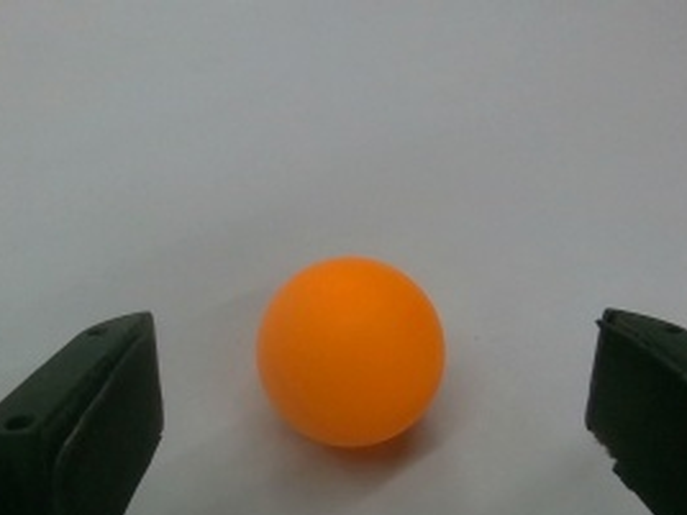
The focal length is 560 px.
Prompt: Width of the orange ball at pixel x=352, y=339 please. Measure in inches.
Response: Approx. 1.5 inches

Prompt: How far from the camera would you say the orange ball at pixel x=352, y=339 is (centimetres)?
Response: Approx. 10.5 centimetres

